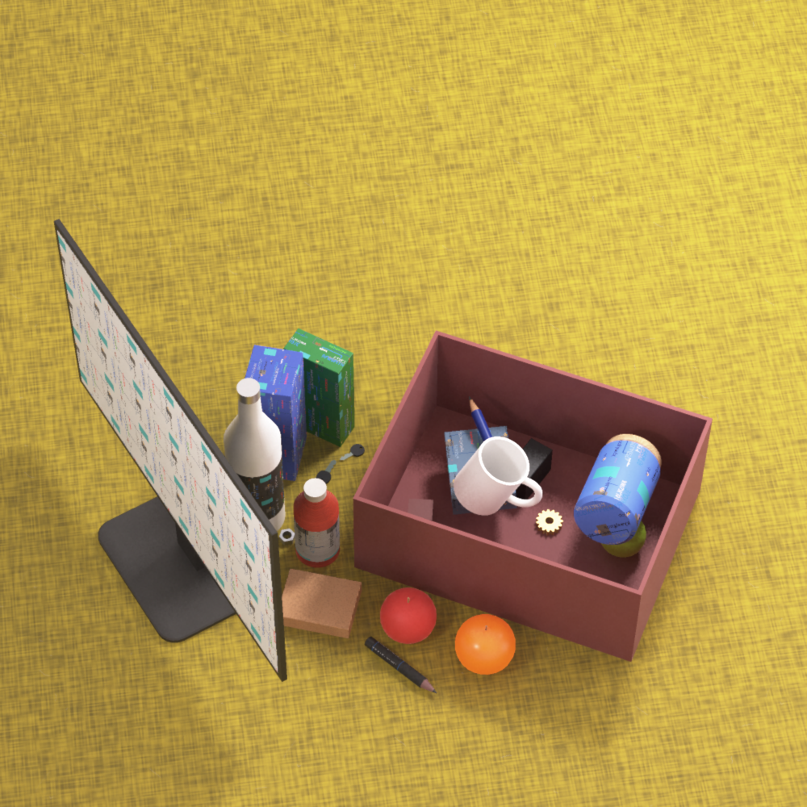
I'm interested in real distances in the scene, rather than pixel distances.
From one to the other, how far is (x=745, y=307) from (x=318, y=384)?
2.218 feet

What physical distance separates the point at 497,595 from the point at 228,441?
41.3 centimetres

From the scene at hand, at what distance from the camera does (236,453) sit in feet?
11.312

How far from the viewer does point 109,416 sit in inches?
140.46

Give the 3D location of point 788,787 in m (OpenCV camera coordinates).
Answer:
(0.499, 0.497, 3.378)

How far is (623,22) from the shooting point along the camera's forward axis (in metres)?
4.174

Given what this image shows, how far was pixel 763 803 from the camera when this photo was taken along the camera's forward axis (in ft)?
11.038

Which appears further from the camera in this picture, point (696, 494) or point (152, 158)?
point (152, 158)

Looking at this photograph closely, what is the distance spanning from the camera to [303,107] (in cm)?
406.4

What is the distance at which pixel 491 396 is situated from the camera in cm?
365.8

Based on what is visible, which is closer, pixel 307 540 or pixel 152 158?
pixel 307 540

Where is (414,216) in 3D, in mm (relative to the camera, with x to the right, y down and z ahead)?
(16, -282, 3936)

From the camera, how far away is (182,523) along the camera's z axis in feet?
11.342

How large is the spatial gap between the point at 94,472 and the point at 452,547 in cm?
55.6

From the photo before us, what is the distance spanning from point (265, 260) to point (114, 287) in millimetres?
227

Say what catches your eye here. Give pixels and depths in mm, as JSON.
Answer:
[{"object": "key", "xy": [354, 452], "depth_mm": 3679}, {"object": "monitor", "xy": [200, 500], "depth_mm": 3312}]

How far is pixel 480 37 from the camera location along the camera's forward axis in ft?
13.625

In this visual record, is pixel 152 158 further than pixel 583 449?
Yes
